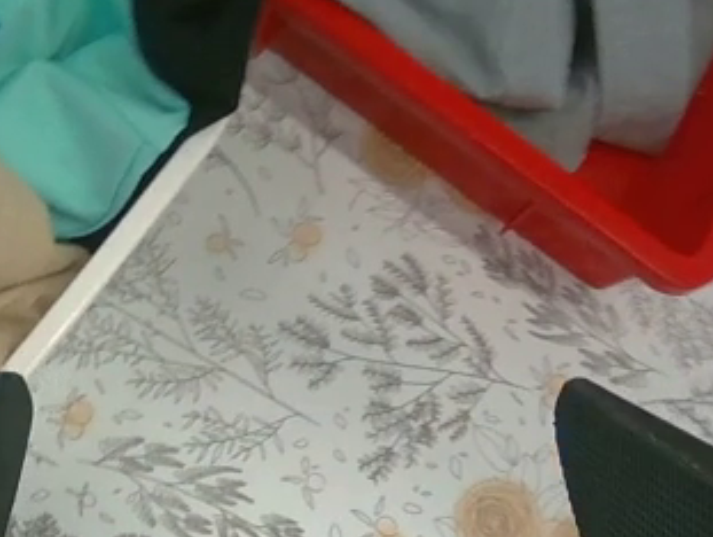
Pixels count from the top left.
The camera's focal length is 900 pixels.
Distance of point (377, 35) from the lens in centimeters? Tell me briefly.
Close to 36.9 cm.

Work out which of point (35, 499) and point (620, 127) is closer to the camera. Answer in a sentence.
I'd say point (35, 499).

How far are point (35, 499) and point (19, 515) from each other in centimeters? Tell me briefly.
0.9 cm

